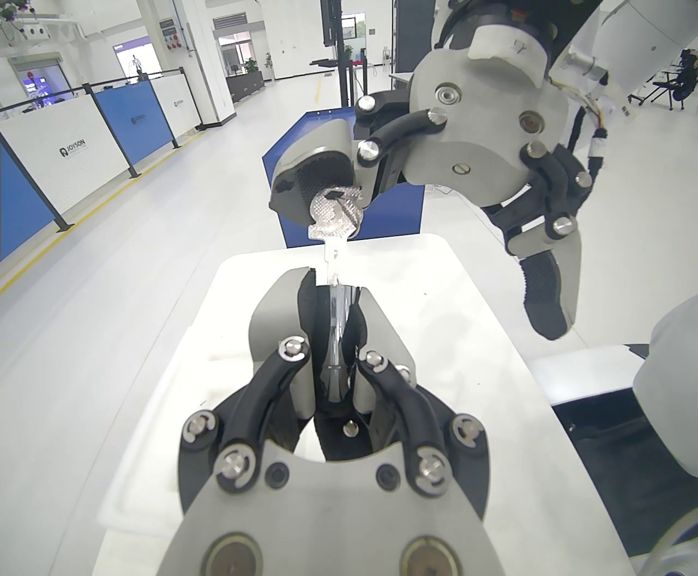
Can you measure the point at [364, 70] to the point at [241, 325]? [feet] Answer in JSON.
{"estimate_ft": 14.5}
Between the point at [606, 265] and the point at [364, 70], which is nearer the lens? Answer in JSON.
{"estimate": "point at [606, 265]"}
Where along the depth axis is the point at [59, 393], counting from the camera? [feet] Answer in JSON.
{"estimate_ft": 3.8}
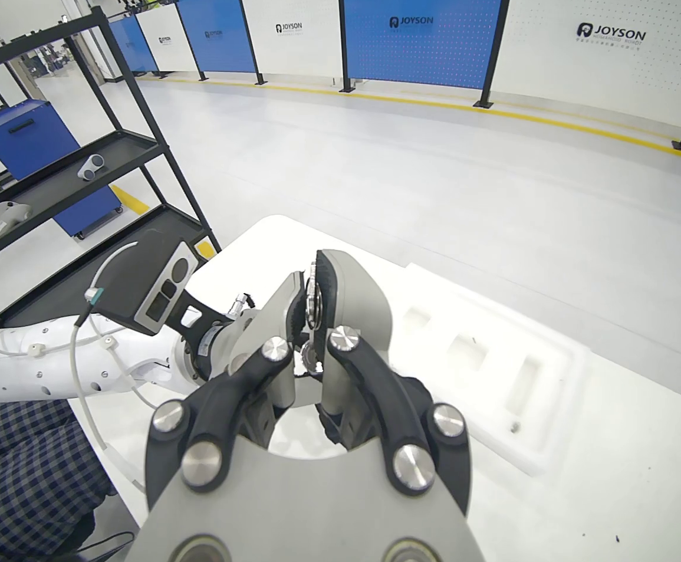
Can you measure the point at [510, 430] to the point at [93, 53]? [feet] Answer in JSON.
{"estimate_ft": 23.9}
Between the point at [520, 118] and the point at [408, 234], which is nearer the lens? Answer in JSON.
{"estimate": "point at [408, 234]"}
Where along the depth axis is the point at [93, 53], counting from the camera? [feet] Answer in JSON.
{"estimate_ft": 13.6}
